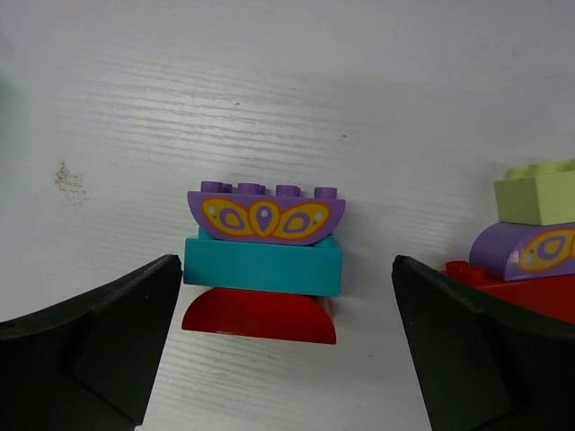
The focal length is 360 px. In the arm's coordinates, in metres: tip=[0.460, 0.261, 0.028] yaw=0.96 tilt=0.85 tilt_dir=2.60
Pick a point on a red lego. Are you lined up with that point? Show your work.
Red lego: at (550, 295)
Spot straight below the gripper: (284, 263)
Error right in the image ≈ 0.100 m
Error up in the image ≈ -0.010 m
Image right, in the arm's axes = (cos(yaw), sin(yaw)) = (cos(0.96), sin(0.96)) = (0.574, 0.819)
Image up, in the arm's axes = (-sin(yaw), cos(yaw)) = (-0.819, 0.574)
Move = error right × image right + error up × image up = 0.100 × (0.574, 0.819) + (-0.010) × (-0.819, 0.574) = (0.066, 0.076) m
New position = tip + move = (0.460, 0.261) + (0.066, 0.076) = (0.526, 0.337) m
Length of the move = √(0.066² + 0.076²) = 0.101 m
Lined up (within 0.02 m)? 0.101 ≥ 0.02, so no
